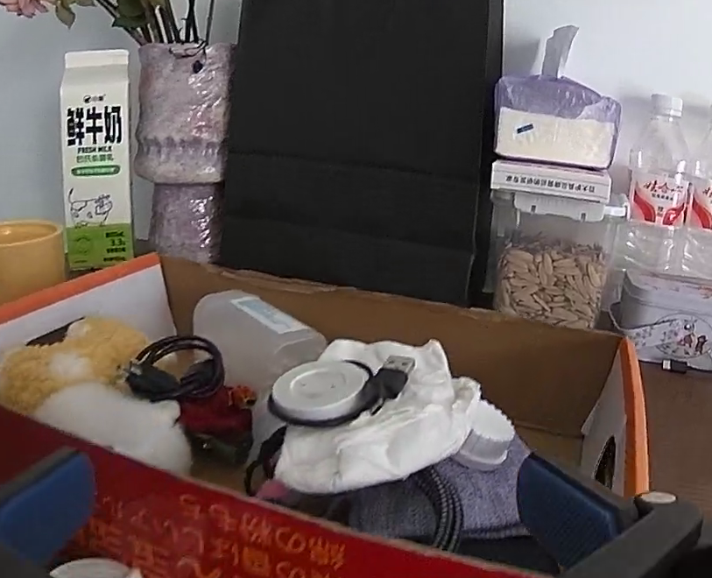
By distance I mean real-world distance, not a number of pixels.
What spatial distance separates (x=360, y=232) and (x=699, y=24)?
403 mm

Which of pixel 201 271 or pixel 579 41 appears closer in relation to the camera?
pixel 201 271

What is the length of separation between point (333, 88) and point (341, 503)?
43.7 centimetres

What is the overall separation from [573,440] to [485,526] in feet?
0.549

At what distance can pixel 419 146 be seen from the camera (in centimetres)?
56.3

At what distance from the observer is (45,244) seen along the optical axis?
0.472m

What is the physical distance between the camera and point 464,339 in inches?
15.33

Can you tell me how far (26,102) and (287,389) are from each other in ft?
2.601

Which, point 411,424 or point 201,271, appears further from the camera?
point 201,271

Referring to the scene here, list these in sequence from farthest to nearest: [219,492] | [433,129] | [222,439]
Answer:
1. [433,129]
2. [222,439]
3. [219,492]

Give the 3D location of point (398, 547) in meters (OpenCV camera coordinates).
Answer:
(0.013, 0.073, 0.175)

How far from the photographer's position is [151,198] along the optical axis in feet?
2.353

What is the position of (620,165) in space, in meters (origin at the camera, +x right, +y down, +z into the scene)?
(0.259, -0.120, 0.592)

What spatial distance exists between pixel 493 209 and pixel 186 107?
1.042 ft

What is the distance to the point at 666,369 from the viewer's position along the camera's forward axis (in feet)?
1.640

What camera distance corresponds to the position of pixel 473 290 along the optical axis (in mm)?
589

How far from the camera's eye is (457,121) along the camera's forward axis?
1.781 ft

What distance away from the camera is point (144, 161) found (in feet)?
2.130

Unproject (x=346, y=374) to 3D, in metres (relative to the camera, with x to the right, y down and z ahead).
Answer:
(-0.004, 0.037, 0.278)

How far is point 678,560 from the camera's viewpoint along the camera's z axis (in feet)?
0.251

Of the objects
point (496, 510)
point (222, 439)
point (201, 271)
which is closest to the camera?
point (496, 510)

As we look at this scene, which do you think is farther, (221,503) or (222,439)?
(222,439)

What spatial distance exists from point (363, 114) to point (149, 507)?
44.4 centimetres
